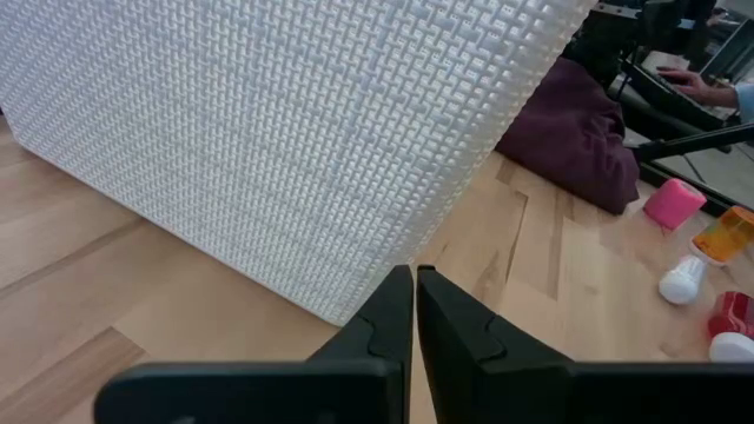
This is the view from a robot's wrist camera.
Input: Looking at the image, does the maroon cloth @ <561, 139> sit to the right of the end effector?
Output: yes
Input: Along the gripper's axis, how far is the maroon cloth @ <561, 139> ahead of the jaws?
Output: approximately 14.3 inches
